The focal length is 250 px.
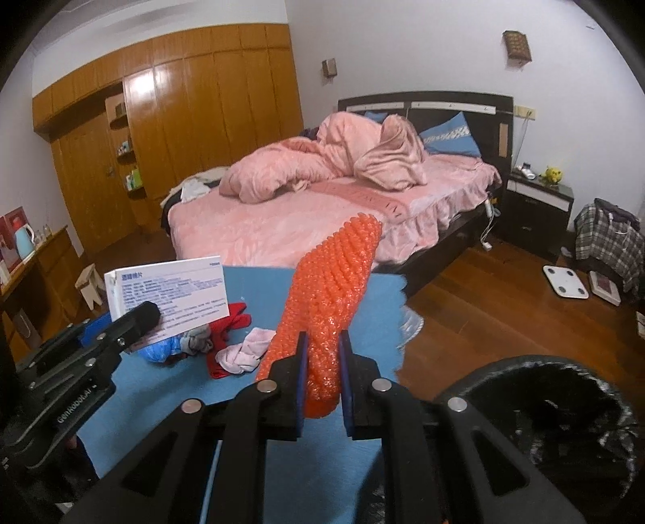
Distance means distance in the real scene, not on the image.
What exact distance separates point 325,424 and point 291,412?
187mm

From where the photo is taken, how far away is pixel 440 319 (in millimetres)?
950

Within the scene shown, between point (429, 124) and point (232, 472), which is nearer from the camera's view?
point (232, 472)

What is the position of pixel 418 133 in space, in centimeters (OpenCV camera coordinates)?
(81.9, -121.9, 176.3)

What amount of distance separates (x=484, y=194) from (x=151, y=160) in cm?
322.9

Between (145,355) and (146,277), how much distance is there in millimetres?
204

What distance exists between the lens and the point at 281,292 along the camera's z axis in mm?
407

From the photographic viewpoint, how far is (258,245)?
0.676 metres

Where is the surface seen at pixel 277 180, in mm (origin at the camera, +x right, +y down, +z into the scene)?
(-189, -391, 960)

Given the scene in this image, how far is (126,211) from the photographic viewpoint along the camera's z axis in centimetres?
249.4

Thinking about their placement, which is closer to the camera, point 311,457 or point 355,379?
point 355,379

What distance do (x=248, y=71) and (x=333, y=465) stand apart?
365.5 centimetres

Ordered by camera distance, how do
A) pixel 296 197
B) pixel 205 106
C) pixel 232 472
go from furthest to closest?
1. pixel 205 106
2. pixel 296 197
3. pixel 232 472

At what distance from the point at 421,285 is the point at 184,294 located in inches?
42.44

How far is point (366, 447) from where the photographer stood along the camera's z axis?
19.6cm

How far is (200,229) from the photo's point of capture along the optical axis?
839mm

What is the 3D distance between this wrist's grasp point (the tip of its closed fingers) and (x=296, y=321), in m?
0.021

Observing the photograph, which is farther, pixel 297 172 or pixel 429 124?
pixel 429 124

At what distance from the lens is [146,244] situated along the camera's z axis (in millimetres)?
2283

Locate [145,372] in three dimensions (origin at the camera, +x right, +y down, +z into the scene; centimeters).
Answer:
(-26.9, 14.7, 28.3)

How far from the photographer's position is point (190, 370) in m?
0.287

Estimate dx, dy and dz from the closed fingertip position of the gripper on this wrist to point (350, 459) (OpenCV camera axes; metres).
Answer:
(0.025, 0.138, 0.057)

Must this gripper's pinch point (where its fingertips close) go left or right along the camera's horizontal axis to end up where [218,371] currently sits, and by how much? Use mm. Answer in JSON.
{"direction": "left", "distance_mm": 132}

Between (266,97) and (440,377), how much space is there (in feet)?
11.609

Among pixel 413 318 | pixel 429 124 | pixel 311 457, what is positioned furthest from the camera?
pixel 429 124

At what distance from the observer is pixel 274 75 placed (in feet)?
8.279

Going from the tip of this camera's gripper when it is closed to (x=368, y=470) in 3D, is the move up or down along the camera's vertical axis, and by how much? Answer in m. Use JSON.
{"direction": "down", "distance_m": 0.145}
